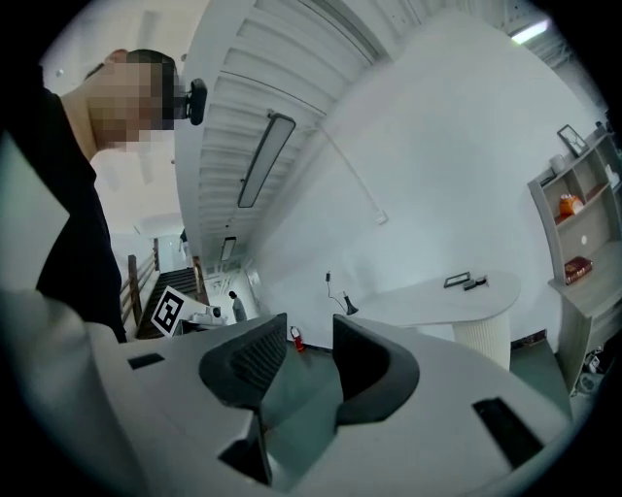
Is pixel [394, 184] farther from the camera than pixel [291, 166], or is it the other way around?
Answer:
pixel [291, 166]
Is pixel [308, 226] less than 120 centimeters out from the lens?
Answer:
no
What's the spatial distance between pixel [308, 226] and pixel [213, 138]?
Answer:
134.2 centimeters
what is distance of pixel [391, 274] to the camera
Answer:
111.9 centimeters
